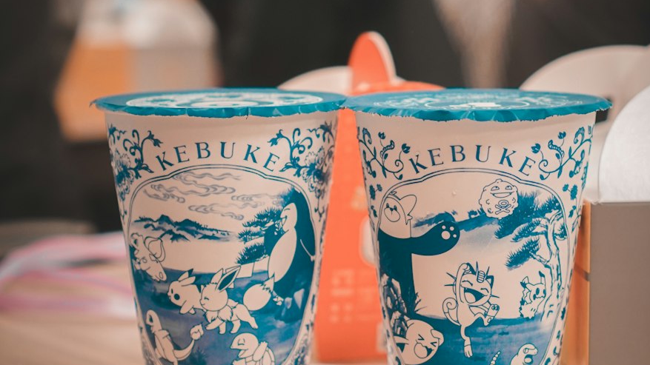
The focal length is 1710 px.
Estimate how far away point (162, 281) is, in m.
0.709
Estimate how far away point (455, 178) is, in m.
0.683
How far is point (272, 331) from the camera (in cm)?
71.9
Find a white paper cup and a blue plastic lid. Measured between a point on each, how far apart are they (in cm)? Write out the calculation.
White paper cup: pixel (474, 256), depth ≈ 68.8 cm
Blue plastic lid: pixel (476, 103), depth ≈ 70.8 cm
Difference in the image plane ≈ 6.3 cm
Depth difference = 70.8 - 68.8 = 2.0 cm
Straight-line distance = √(difference in the image plane² + depth difference²) = √(6.3² + 2.0²) = 6.6 cm
